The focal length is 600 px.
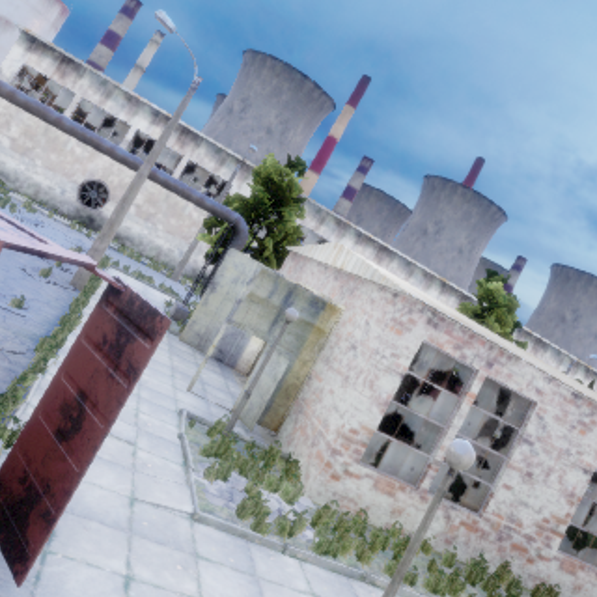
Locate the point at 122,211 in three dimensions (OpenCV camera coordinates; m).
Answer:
(-6.35, -3.31, 22.44)

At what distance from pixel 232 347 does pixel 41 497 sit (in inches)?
610

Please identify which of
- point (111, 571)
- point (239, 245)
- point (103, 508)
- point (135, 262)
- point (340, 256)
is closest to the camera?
point (111, 571)

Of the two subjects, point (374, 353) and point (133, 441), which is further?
point (374, 353)

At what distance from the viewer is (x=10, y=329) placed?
14.5m

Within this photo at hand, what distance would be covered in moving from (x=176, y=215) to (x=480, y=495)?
113 feet

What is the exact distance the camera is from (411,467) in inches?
610

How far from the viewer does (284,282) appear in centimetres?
1658

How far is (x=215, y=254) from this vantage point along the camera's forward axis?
29.1m

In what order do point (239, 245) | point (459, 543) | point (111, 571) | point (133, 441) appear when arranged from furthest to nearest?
1. point (239, 245)
2. point (459, 543)
3. point (133, 441)
4. point (111, 571)

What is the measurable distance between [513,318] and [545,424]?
1980 centimetres

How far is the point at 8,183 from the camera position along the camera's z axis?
42065mm

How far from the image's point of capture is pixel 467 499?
61.8 ft

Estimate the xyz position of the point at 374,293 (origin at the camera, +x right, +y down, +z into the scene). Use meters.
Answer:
(2.03, -0.19, 15.53)

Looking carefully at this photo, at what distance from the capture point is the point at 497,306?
106 feet

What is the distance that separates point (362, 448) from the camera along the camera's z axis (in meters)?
13.8

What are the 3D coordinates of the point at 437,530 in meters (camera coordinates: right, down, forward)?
(3.40, 5.48, 14.60)

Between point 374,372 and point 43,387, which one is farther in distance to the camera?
point 374,372

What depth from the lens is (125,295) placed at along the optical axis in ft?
23.5

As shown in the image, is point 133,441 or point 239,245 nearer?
point 133,441

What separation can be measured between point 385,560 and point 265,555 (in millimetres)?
2901

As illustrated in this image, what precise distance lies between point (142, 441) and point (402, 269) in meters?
39.8

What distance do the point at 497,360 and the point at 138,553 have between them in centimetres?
921
